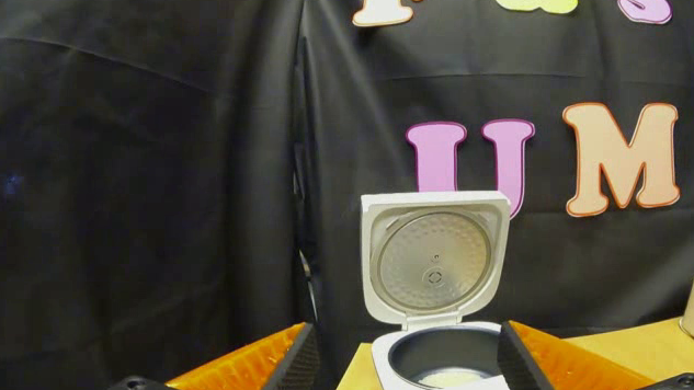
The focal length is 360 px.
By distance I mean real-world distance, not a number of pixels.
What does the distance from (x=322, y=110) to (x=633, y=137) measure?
81.1 cm

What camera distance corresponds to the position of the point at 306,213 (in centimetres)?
90.8

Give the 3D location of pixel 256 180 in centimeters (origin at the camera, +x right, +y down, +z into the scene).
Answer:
(-20.3, -3.5, 76.1)

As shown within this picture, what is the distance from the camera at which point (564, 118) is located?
0.711 metres

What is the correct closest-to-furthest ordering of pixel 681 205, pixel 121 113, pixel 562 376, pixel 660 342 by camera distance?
pixel 562 376, pixel 121 113, pixel 660 342, pixel 681 205

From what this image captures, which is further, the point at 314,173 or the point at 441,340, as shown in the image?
the point at 314,173

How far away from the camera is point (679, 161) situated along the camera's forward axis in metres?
0.602

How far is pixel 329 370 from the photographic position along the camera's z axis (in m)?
0.948

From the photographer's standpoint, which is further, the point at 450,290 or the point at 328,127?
the point at 328,127

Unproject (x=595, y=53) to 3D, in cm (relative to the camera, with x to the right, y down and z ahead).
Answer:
(63.1, -41.7, 66.7)

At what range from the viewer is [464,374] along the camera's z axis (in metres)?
0.487

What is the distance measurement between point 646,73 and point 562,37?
264 millimetres

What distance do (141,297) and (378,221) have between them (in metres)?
0.369

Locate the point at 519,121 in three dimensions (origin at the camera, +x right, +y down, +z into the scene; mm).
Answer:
(414, -203, 757)

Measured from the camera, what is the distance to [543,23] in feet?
2.327

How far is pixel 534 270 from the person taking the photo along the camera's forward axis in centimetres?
77.4

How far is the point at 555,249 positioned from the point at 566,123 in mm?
361

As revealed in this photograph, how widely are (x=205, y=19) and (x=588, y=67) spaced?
886 millimetres

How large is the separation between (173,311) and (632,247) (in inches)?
39.85

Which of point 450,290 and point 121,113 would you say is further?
point 450,290

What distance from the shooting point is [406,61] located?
85.7 centimetres

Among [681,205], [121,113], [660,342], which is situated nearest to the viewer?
[121,113]

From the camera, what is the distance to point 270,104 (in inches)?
31.27
